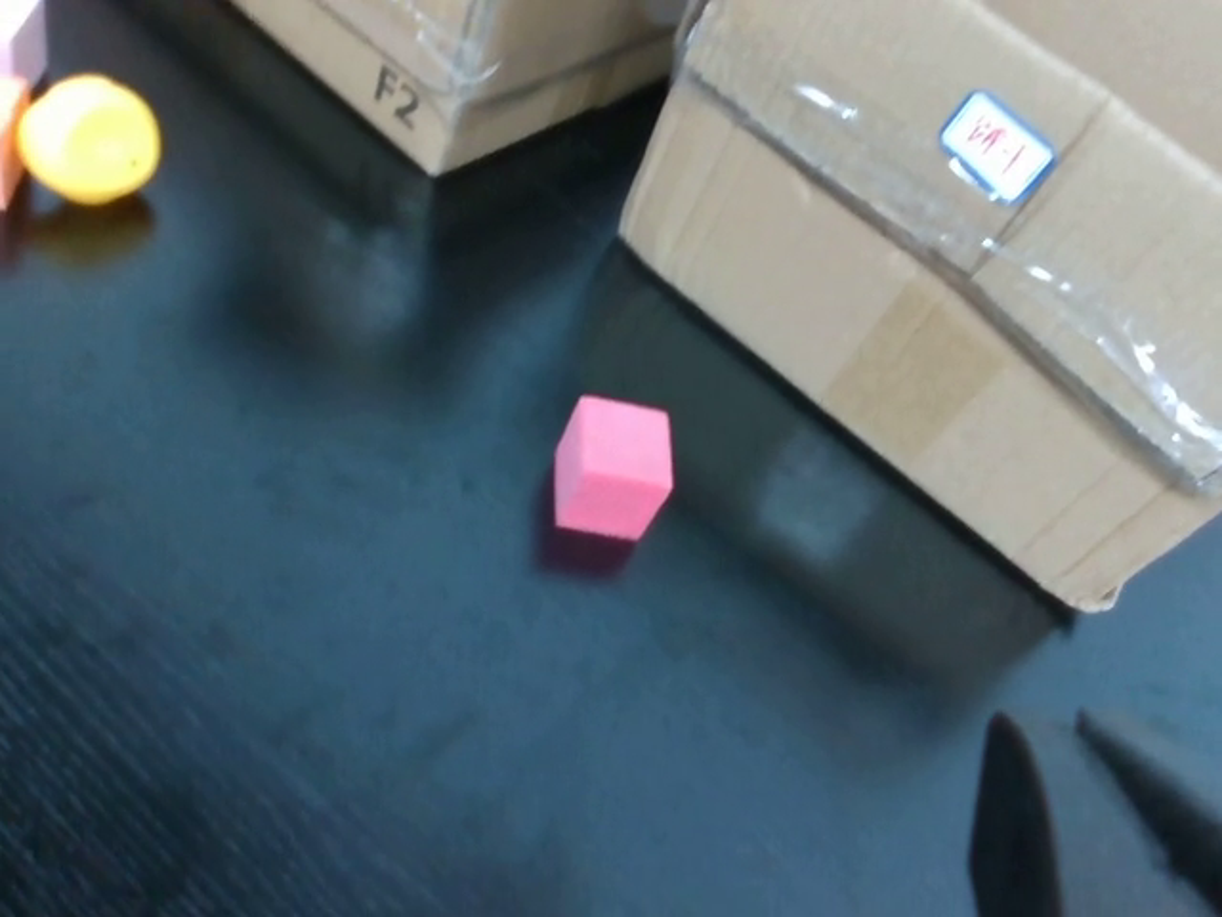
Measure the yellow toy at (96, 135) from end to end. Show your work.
Physical size ≈ 4.8 cm
Opposite edges: (45, 187), (136, 96)
Size in pixels = √((136 − 45)² + (187 − 96)²) = 129 px
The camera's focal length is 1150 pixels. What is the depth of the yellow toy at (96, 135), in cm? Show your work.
Depth = focal length × physical size ÷ size in pixels = 1150 × 4.8 ÷ 129 = 42.8 cm
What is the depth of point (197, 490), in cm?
39.9
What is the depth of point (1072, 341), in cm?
43.6
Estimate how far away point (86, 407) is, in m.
0.401
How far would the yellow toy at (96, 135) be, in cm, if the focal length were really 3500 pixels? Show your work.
Depth = focal length × physical size ÷ size in pixels = 3500 × 4.8 ÷ 129 = 130.2 cm
